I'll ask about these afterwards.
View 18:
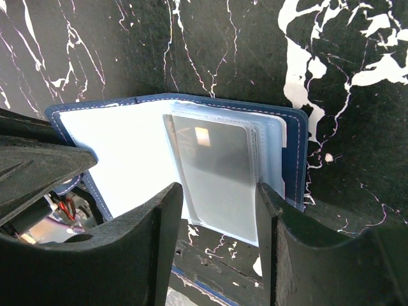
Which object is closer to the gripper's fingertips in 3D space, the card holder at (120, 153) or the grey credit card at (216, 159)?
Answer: grey credit card
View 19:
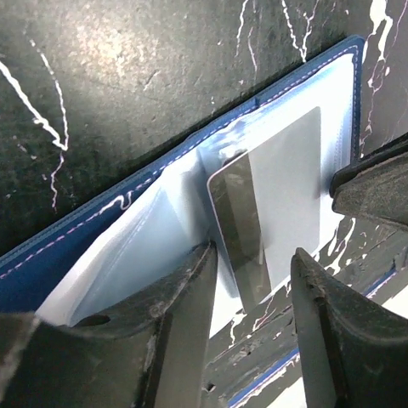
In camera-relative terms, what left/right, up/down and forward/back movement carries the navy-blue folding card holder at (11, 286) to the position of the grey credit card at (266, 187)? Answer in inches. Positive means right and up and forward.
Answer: [2.8, 1.2, 2.0]
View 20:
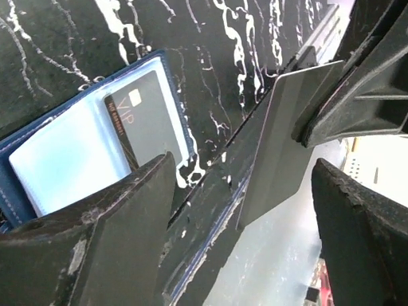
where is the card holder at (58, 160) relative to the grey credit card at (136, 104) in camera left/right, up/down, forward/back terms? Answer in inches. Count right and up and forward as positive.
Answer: [-1.1, -1.3, -2.2]
